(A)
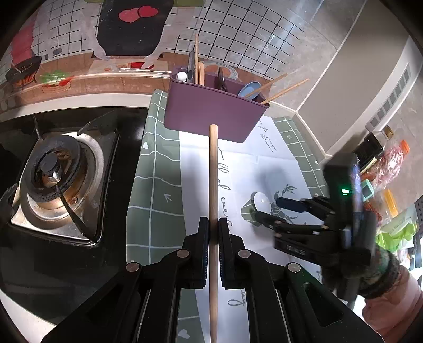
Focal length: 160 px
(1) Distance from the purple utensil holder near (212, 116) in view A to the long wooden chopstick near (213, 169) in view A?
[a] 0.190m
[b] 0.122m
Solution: [a]
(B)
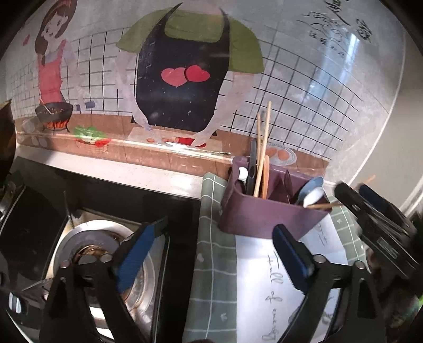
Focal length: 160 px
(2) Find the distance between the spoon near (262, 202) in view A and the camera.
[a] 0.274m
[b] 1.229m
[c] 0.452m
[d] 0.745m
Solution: [a]
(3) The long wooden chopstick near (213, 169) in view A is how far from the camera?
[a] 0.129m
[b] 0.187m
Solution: [a]
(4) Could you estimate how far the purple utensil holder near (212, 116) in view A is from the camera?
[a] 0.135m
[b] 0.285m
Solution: [b]
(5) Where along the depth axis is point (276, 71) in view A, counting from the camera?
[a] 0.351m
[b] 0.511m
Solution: [a]
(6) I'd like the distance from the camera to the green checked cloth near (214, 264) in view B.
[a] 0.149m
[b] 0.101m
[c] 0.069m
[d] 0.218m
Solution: [d]
